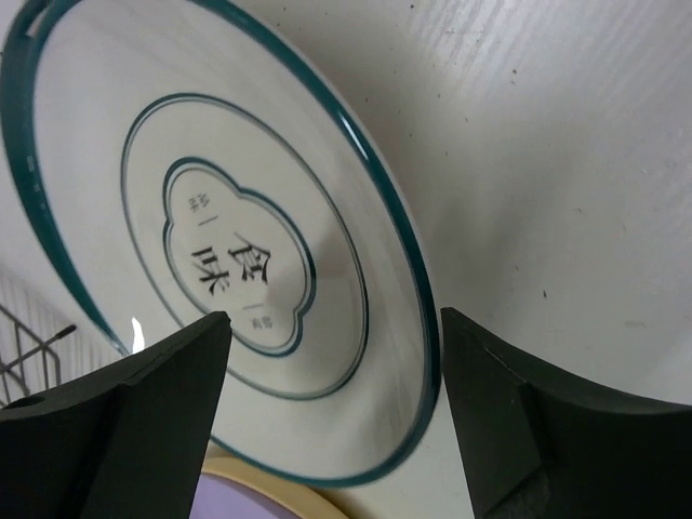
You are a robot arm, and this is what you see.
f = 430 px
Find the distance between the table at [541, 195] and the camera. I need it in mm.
129 millimetres
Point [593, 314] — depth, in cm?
14.0 centimetres
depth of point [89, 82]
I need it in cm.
16.5 centimetres
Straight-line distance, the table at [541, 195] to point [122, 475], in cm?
12.8 centimetres
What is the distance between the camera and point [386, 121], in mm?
140 millimetres
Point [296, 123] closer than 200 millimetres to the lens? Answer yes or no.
Yes
